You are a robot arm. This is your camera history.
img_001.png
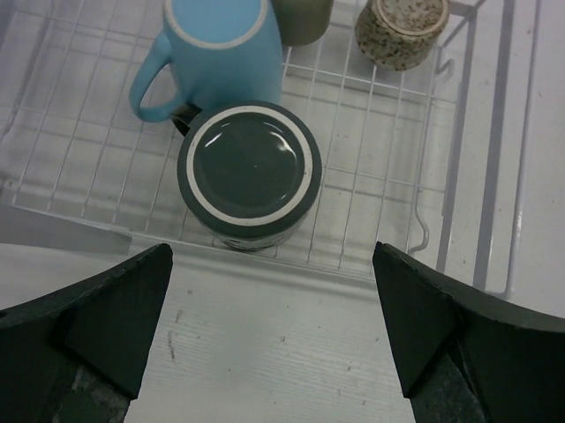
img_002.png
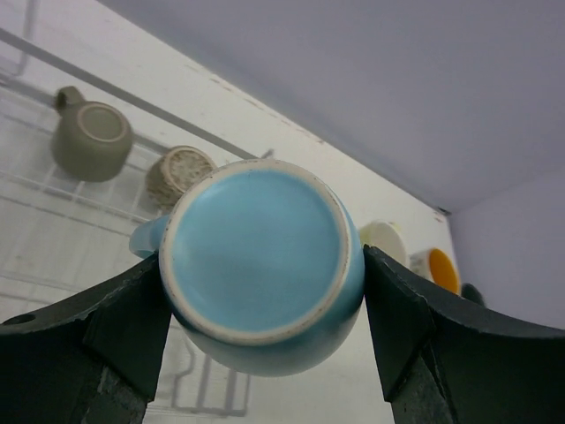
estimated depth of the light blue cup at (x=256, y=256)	4 in
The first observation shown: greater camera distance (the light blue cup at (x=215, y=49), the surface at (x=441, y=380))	the light blue cup at (x=215, y=49)
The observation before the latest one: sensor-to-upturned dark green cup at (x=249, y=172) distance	8 in
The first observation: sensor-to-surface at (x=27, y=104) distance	13 in
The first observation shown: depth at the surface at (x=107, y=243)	9 in
